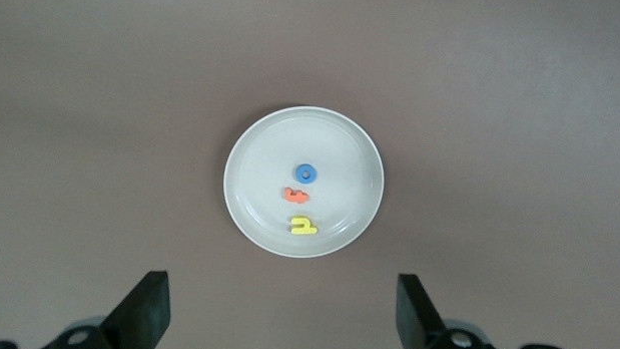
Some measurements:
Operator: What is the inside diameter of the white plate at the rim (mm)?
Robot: approximately 188 millimeters
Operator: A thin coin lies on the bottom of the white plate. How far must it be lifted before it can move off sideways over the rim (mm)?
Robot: approximately 18 millimeters
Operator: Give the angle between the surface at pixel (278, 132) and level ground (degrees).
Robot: approximately 11 deg
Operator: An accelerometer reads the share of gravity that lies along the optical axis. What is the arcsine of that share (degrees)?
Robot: approximately 71 deg
